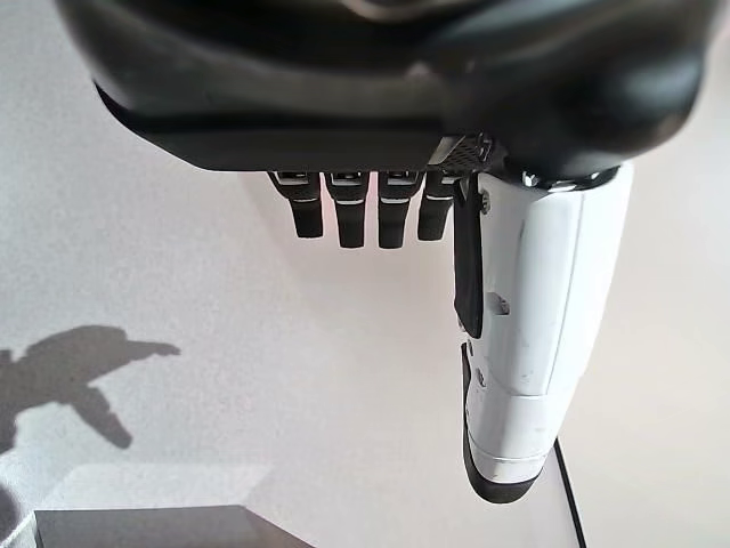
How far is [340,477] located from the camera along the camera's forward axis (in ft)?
2.517

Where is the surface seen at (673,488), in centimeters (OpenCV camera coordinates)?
(107.7, 79.3, 132.8)

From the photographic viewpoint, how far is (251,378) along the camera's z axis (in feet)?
2.248

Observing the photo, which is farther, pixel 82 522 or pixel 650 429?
pixel 650 429

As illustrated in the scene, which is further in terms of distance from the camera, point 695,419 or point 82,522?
point 695,419

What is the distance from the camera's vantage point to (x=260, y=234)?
81.1 cm

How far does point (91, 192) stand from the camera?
0.578 metres

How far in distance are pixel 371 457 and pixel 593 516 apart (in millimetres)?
1058

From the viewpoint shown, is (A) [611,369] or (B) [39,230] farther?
(A) [611,369]

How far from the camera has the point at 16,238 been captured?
49.0 cm

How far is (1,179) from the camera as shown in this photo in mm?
498

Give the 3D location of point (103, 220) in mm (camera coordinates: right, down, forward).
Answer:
(-424, -74, 577)

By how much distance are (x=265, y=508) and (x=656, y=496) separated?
4.761 ft

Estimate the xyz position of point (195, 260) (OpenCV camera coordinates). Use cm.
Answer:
(-32.7, -1.4, 67.4)

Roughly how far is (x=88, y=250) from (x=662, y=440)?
5.965 feet

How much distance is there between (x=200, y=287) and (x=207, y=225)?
0.127 meters

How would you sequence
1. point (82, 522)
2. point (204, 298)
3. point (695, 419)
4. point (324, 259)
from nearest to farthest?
point (82, 522) < point (204, 298) < point (324, 259) < point (695, 419)

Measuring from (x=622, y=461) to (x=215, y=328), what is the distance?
1517 mm

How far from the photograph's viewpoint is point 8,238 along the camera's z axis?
1.587 ft

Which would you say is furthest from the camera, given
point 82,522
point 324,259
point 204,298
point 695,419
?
point 695,419

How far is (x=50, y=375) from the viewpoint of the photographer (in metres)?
0.473

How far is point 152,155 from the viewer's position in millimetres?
673

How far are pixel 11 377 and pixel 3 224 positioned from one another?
0.201 meters
